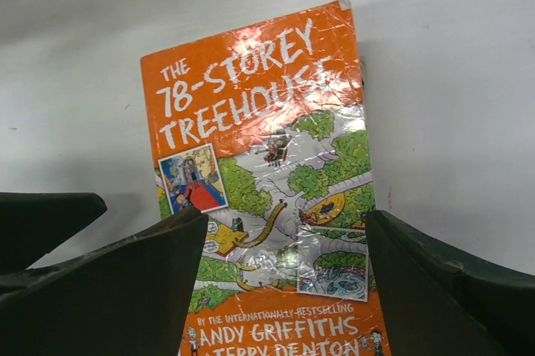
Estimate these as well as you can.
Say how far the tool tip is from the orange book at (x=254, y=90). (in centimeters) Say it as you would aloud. seven centimetres
